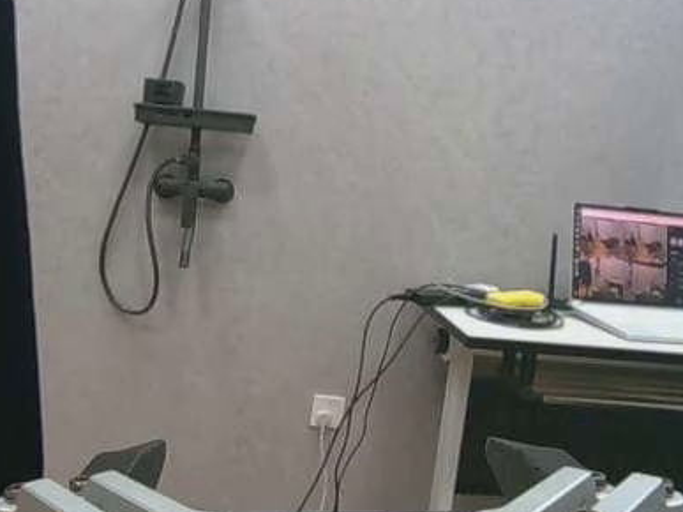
Check whether the distance from the camera to the surface at (x=120, y=401) is below 3 m. (Y/N) Y
Estimate the camera's range to the surface at (x=503, y=161). Give it in meters. Just the number. 1.81
Please tell me the depth of the surface at (x=593, y=214) as seen from the camera. Give it in meters. Just the number. 1.66
need distance the surface at (x=593, y=214) to the surface at (x=345, y=32)
Give it in meters. Just the number. 0.73
Along the viewing direction, how far away is the surface at (x=585, y=165) (meters)? Just the number. 1.84
What is the direct line distance between the surface at (x=120, y=401) and the surface at (x=562, y=135) (meters)? Just the number. 1.33
distance camera the surface at (x=562, y=135)
Give it in meters. Just the number. 1.82
What distance separates the surface at (x=652, y=233) from the camera (meters)? Just the number. 1.70
